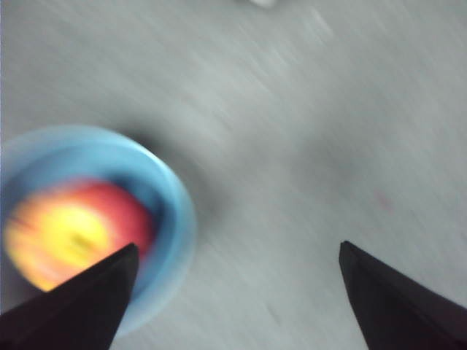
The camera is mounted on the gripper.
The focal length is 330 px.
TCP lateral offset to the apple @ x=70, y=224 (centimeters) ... left: 9
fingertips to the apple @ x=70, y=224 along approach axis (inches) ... 2
